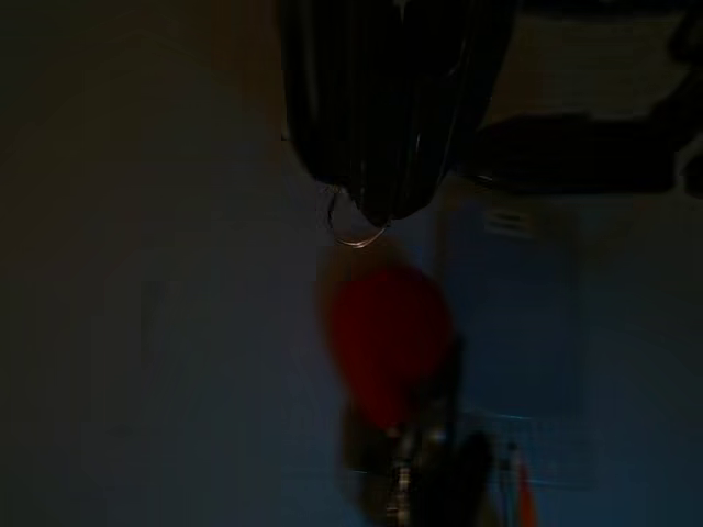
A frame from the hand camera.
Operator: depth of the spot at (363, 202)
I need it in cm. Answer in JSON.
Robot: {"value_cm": 9.2}
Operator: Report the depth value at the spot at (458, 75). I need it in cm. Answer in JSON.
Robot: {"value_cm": 6.4}
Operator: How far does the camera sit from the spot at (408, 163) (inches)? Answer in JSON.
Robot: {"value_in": 3.1}
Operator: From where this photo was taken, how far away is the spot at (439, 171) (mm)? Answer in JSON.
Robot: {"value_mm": 82}
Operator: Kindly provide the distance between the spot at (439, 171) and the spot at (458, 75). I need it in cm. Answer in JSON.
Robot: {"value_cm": 2.1}
